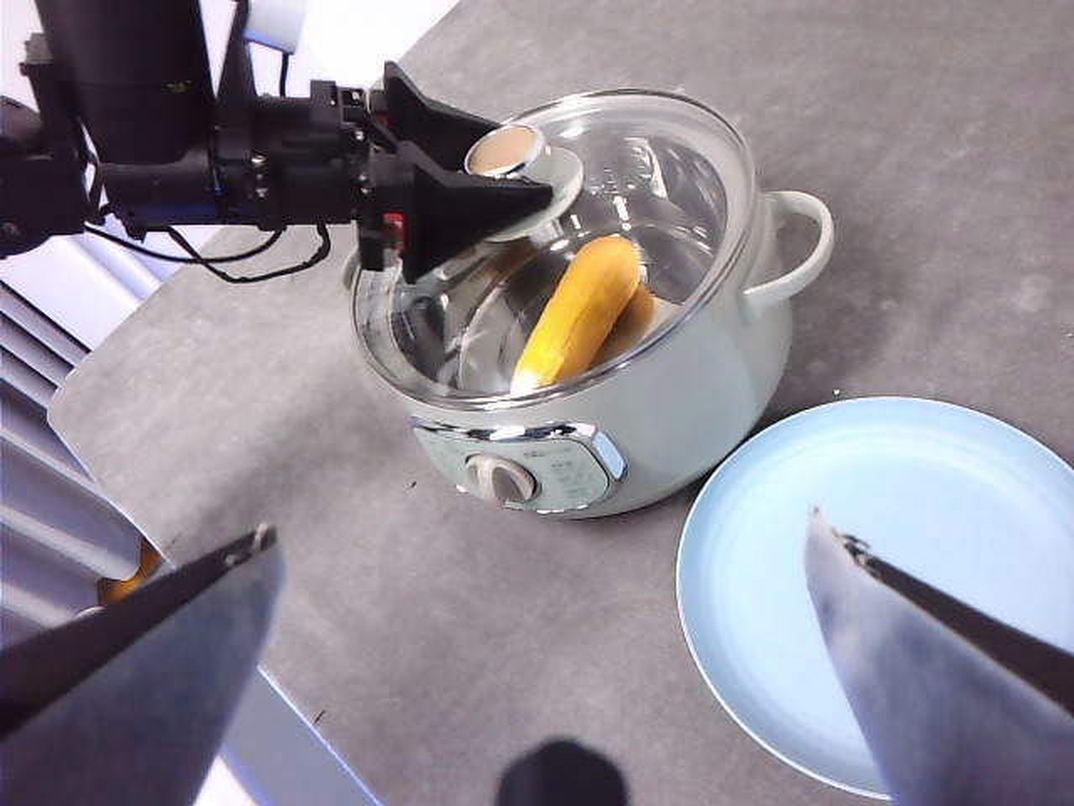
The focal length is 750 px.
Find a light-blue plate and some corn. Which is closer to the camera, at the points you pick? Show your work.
Light-blue plate: at (964, 502), depth ≈ 38.6 cm
Corn: at (601, 277), depth ≈ 45.6 cm
Depths: 38.6 < 45.6
Answer: light-blue plate
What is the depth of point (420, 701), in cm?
6.1
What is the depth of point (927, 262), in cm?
48.6
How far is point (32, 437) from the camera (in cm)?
143.8
